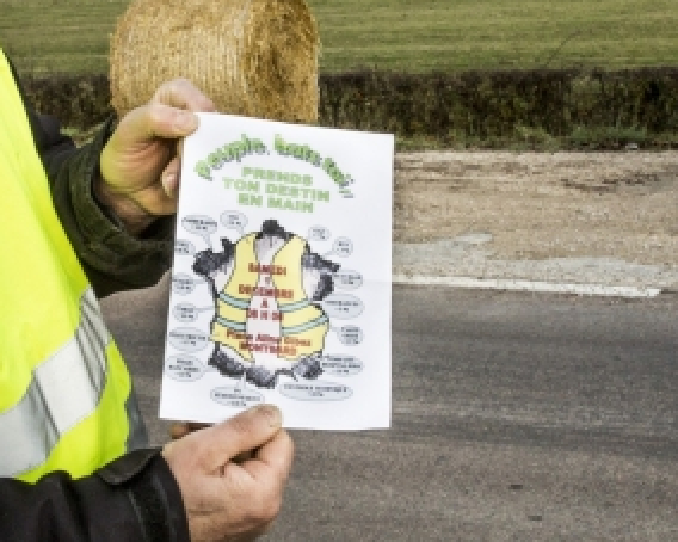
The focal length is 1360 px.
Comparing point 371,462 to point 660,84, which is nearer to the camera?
point 371,462

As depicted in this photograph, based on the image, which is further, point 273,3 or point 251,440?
point 273,3

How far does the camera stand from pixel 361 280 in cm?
156

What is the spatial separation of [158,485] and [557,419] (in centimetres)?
429

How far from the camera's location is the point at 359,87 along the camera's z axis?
14.7 m

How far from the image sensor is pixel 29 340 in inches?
59.8

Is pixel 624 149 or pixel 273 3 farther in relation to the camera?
pixel 624 149

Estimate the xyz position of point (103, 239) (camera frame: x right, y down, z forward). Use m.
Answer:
(-0.31, -0.04, 1.84)

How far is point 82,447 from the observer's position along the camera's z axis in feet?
5.19

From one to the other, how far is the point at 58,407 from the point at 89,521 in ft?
0.71

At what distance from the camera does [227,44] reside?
318 inches

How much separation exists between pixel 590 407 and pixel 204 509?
4.39 m

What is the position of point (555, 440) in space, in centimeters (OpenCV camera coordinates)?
(85, 67, 530)

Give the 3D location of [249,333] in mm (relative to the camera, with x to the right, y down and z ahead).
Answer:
(-100, 70, 1553)

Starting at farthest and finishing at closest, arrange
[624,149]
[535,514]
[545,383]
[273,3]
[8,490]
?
[624,149] → [273,3] → [545,383] → [535,514] → [8,490]

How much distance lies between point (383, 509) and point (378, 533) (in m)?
0.21

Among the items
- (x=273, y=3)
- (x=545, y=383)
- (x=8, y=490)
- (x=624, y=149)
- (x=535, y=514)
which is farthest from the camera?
(x=624, y=149)

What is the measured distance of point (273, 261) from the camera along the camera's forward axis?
1547 mm

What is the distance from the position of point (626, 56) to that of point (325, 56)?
8.16 m

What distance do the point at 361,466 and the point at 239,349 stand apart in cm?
376

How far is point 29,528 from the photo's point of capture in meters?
1.34

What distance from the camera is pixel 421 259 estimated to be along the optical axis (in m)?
8.62

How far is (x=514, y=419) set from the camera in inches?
220
